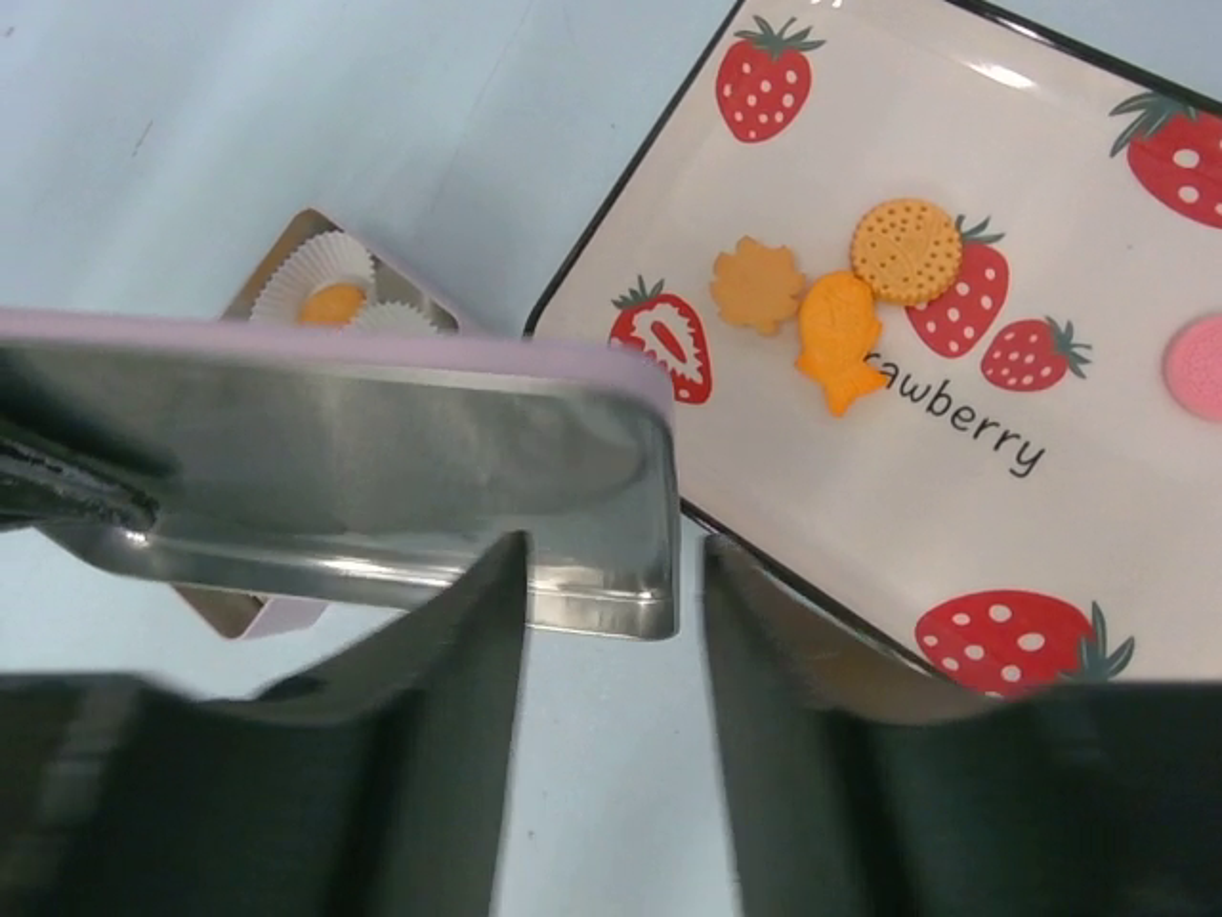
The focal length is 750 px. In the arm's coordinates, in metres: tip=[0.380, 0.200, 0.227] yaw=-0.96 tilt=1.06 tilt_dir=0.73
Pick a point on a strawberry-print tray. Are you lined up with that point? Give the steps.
Strawberry-print tray: pixel (1007, 511)
Spot straight below the gripper: (649, 555)
Error right in the image ≈ 0.127 m
Error up in the image ≈ 0.023 m
Image right, in the arm's axes = (cos(yaw), sin(yaw)) = (cos(-0.96), sin(-0.96)) = (0.574, -0.819)
Image up, in the arm's axes = (-sin(yaw), cos(yaw)) = (0.819, 0.574)
Move = error right × image right + error up × image up = 0.127 × (0.574, -0.819) + 0.023 × (0.819, 0.574) = (0.092, -0.091) m
Goal = tip + move = (0.380, 0.200) + (0.092, -0.091) = (0.472, 0.109) m
Length of the move = √(0.092² + (-0.091)²) = 0.129 m
Lined up (within 0.02 m)? 0.129 ≥ 0.02, so no
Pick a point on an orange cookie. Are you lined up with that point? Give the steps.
Orange cookie: pixel (905, 253)
Spot straight below the gripper: (649, 555)
Error right in the image ≈ 0.090 m
Error up in the image ≈ 0.137 m
Image right, in the arm's axes = (cos(yaw), sin(yaw)) = (cos(-0.96), sin(-0.96)) = (0.574, -0.819)
Image up, in the arm's axes = (-sin(yaw), cos(yaw)) = (0.819, 0.574)
Move = error right × image right + error up × image up = 0.090 × (0.574, -0.819) + 0.137 × (0.819, 0.574) = (0.164, 0.005) m
Goal = tip + move = (0.380, 0.200) + (0.164, 0.005) = (0.544, 0.205) m
Length of the move = √(0.164² + 0.005²) = 0.164 m
Lined up (within 0.02 m)? 0.164 ≥ 0.02, so no
